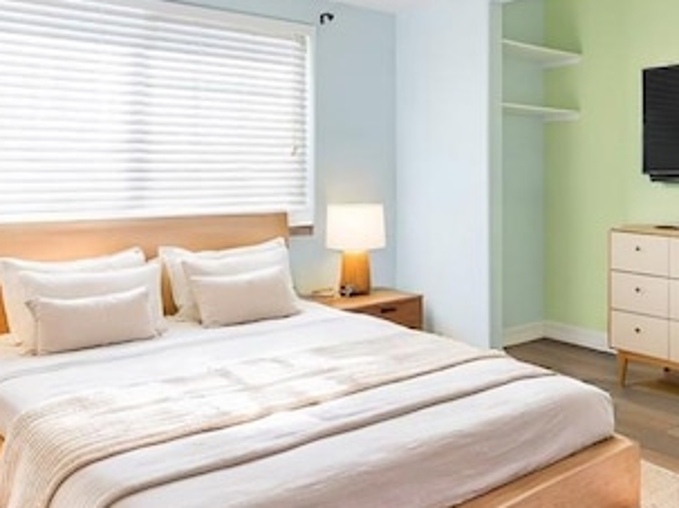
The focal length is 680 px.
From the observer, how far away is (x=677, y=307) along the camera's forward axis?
3757mm

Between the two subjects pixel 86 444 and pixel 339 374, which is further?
pixel 339 374

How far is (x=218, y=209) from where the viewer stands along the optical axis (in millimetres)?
3967

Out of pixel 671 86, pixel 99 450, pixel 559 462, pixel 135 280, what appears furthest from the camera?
pixel 671 86

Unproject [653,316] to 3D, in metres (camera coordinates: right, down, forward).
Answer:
(1.82, 0.35, 3.88)

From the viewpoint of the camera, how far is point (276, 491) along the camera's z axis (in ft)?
5.76

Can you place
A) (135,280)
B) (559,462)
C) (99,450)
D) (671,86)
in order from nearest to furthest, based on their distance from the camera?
1. (99,450)
2. (559,462)
3. (135,280)
4. (671,86)

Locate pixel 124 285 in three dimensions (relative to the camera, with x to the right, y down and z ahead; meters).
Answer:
(-0.96, 0.13, 3.17)

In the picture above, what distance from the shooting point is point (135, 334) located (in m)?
3.06

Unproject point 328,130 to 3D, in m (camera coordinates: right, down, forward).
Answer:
(-0.07, -0.80, 4.30)

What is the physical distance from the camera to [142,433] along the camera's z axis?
2.05 m

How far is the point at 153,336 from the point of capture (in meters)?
3.14

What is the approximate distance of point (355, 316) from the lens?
3466 millimetres

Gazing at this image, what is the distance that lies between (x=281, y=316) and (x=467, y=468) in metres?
1.59

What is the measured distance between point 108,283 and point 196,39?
4.87 ft

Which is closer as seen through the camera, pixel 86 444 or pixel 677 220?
pixel 86 444

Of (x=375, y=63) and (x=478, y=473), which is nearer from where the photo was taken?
(x=478, y=473)

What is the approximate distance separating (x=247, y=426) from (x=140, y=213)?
193 centimetres

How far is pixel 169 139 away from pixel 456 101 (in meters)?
1.74

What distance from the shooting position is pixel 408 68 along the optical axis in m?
4.48

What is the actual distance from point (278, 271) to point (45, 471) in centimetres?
171

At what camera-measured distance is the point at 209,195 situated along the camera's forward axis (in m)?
3.92

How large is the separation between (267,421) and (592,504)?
3.82ft
